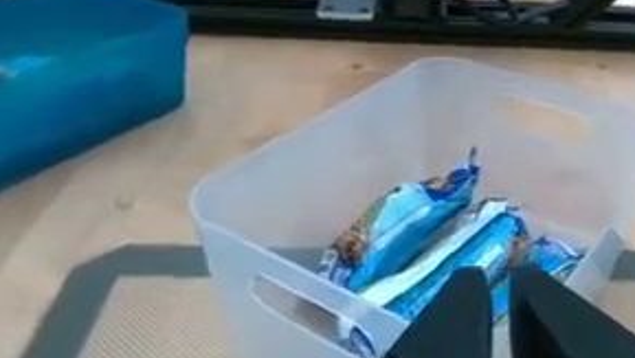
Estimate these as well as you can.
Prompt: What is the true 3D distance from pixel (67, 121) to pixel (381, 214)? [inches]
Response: approximately 8.7 inches

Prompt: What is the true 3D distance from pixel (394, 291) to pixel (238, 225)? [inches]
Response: approximately 2.9 inches

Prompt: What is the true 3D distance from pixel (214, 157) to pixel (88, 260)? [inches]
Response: approximately 4.5 inches

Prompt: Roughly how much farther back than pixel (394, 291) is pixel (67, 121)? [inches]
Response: approximately 5.8 inches

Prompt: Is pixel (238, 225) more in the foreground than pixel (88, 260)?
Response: yes

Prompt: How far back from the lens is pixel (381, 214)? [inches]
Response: approximately 14.0 inches

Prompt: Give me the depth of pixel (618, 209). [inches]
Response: approximately 14.6 inches

